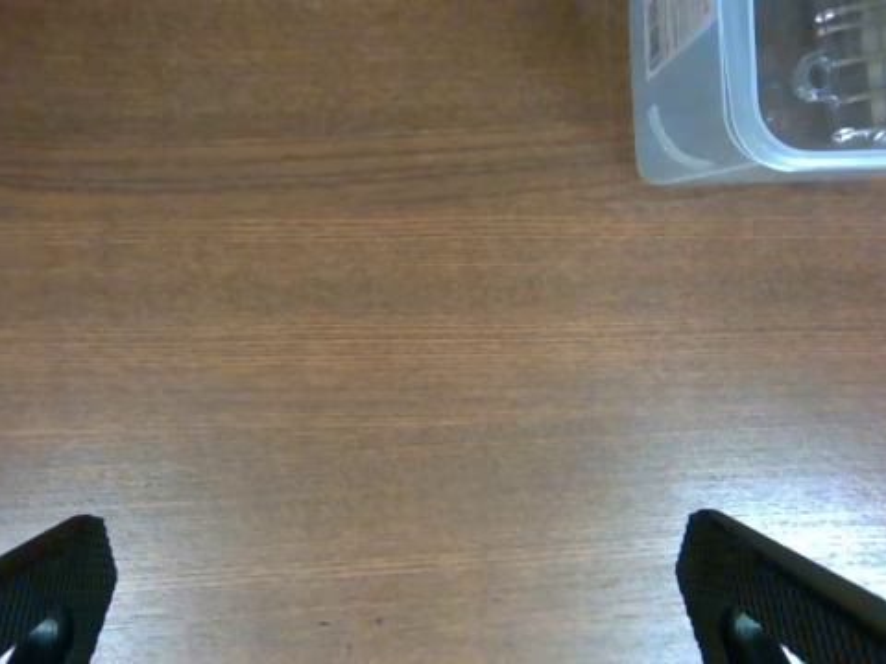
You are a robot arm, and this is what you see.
The off-center distance of the container located at <794, 89> from the gripper centerline is 18.1 cm to the right.
The up/down offset of the container located at <794, 89> from the tool axis, in the gripper's own frame, is 5.3 cm up.
